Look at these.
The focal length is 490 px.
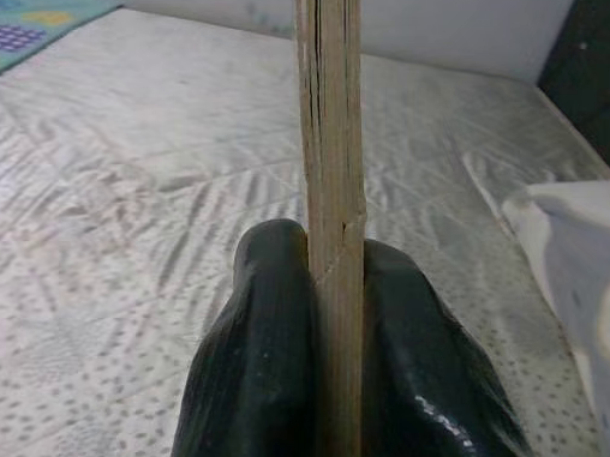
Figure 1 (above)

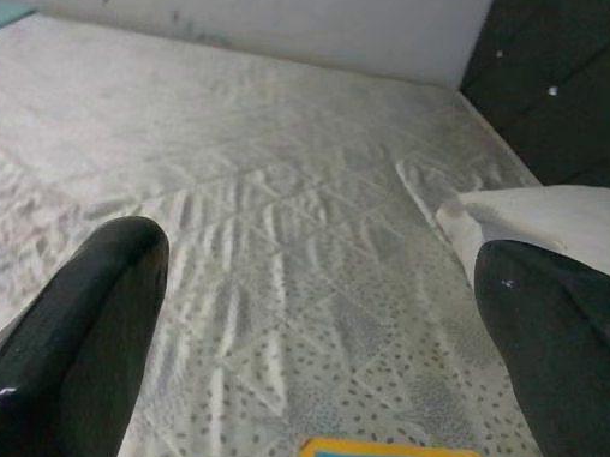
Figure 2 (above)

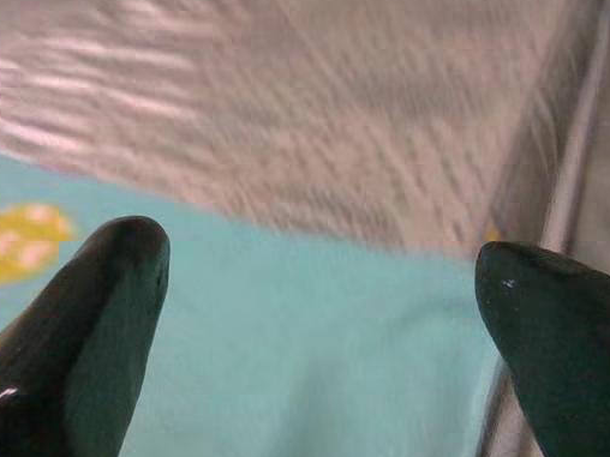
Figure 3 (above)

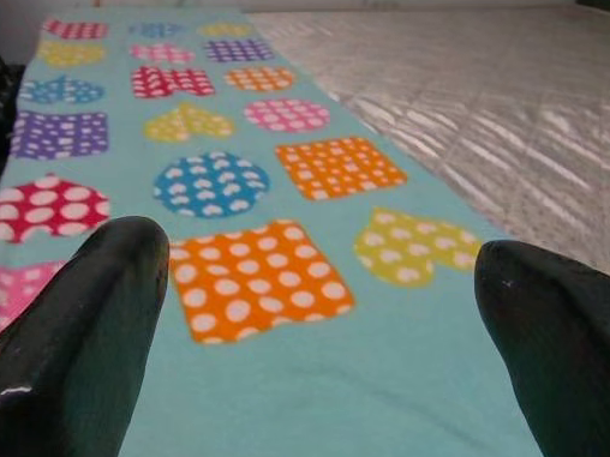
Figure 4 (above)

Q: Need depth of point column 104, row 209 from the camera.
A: around 50.0 centimetres
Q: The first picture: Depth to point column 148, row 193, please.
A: around 69.9 centimetres
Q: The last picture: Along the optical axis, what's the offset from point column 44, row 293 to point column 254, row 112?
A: around 66.5 centimetres
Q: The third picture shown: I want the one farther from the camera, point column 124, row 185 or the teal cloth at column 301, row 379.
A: point column 124, row 185
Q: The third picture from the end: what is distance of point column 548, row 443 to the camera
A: around 7.9 centimetres
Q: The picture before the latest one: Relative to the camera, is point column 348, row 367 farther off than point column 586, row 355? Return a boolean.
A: true
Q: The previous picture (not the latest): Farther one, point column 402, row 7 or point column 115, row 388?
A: point column 402, row 7
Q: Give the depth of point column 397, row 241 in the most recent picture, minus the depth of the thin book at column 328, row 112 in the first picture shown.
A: 40.0 centimetres
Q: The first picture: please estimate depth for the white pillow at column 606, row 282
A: around 55.0 centimetres
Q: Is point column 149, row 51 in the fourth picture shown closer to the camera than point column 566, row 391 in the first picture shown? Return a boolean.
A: false
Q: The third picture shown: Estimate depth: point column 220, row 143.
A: around 34.1 centimetres
